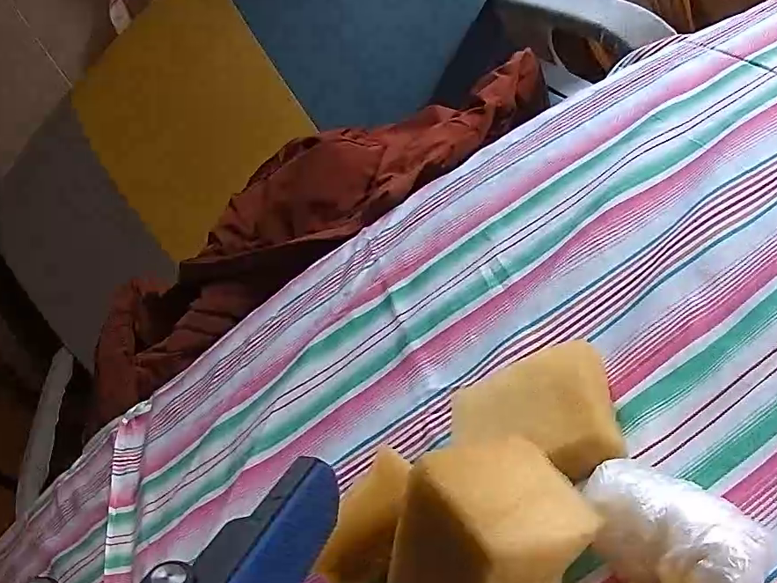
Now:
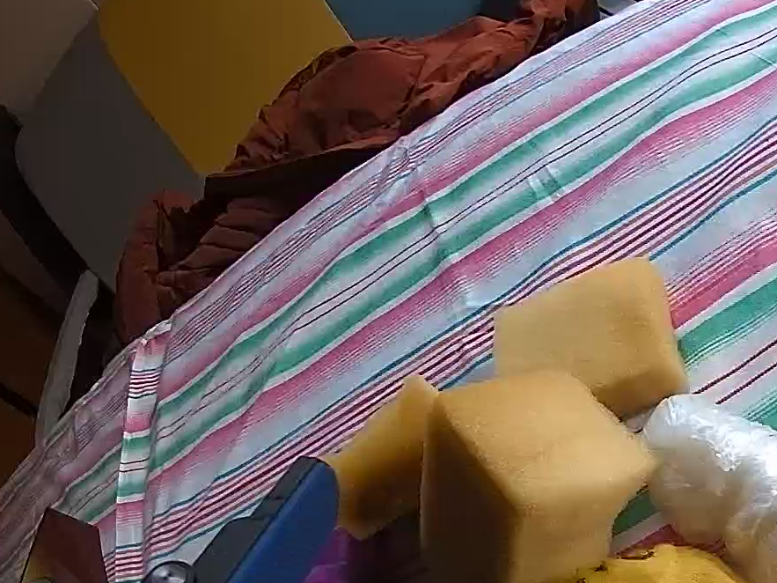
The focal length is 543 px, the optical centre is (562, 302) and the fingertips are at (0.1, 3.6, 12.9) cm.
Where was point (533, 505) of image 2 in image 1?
[503, 554]
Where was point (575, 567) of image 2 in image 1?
out of view
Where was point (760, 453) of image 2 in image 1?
[681, 504]
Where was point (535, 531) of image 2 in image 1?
[501, 578]
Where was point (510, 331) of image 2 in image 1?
[468, 410]
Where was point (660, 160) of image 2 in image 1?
[599, 247]
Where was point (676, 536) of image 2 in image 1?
[618, 581]
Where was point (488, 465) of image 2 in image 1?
[466, 520]
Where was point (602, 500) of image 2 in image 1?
[560, 549]
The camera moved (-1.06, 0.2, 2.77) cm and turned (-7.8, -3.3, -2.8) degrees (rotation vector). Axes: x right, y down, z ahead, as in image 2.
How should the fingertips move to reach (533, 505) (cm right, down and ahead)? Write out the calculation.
Match in image 1: (503, 554)
Lens distortion: too large to triangulate
Estimated depth ≈ 12.5 cm
Right of the camera ≈ -0.7 cm
Down from the camera ≈ 4.9 cm
From the fingertips = (right, down, depth) - fingertips = (-0.7, 4.9, 12.5) - (0.1, 3.6, 12.9) = (-0.8, 1.3, -0.4) cm
Between the fingers? maybe
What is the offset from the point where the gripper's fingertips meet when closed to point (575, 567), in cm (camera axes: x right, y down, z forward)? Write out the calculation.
Match in image 1: out of view, so can't triangulate
Estimated depth ≈ 14.2 cm
Right of the camera ≈ 0.4 cm
Down from the camera ≈ 7.6 cm
From the fingertips = (right, down, depth) - fingertips = (0.4, 7.6, 14.2) - (0.1, 3.6, 12.9) = (0.3, 4.0, 1.3) cm
Between the fingers? no
